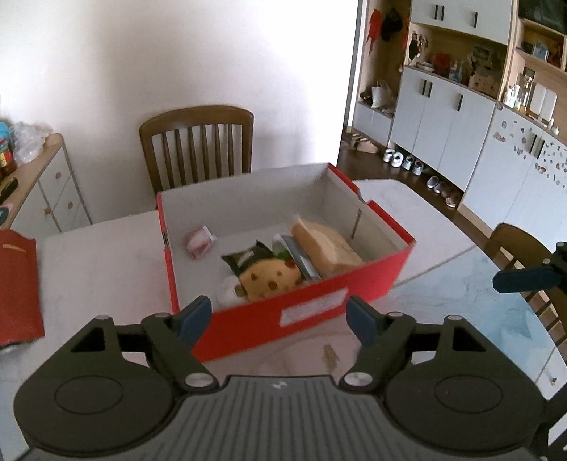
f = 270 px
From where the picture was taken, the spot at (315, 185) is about 46 cm away.
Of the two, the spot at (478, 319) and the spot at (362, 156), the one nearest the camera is the spot at (478, 319).
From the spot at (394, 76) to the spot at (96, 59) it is 268 cm.
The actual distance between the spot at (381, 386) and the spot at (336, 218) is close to 41 cm.
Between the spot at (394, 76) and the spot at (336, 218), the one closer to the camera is the spot at (336, 218).
